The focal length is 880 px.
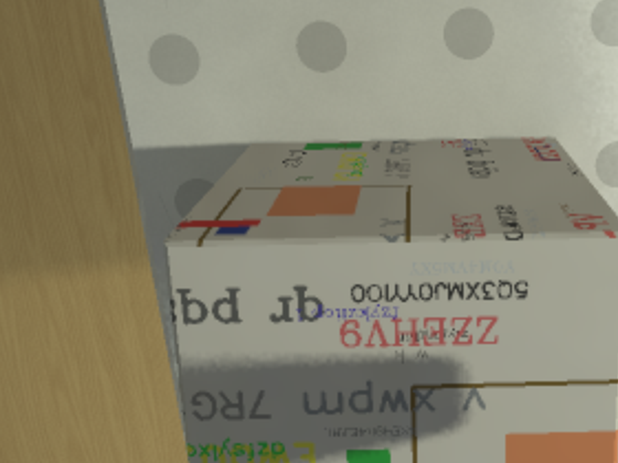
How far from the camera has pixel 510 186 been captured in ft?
0.554

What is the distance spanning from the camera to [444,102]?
215mm

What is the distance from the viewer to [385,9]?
0.690 ft

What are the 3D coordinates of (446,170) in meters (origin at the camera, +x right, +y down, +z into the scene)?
(0.029, -0.013, 0.184)

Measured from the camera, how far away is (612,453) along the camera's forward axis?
148 millimetres

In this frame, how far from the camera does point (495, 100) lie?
21.3 cm

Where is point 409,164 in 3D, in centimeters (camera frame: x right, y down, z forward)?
(2.2, -1.5, 19.2)

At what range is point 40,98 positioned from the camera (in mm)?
855

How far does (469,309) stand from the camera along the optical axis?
0.470 feet

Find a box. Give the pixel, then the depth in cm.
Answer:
[400,340], 14.6 cm

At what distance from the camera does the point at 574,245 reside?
13.8 centimetres
